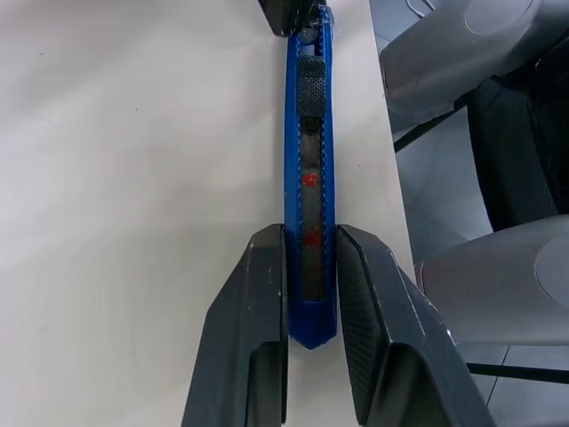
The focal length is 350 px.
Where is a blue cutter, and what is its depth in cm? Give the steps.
Pixel: (308, 204)
Opposite edges: (285, 174), (334, 174)
Span in pixels = 334 - 285 = 49 px
Physical span ≈ 1.4 cm
Distance = focal length * physical span / span in pixels = 350 * 1.4 / 49 = 10.0 cm
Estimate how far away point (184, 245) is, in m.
0.10
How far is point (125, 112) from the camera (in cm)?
11.3
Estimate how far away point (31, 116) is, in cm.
11.2
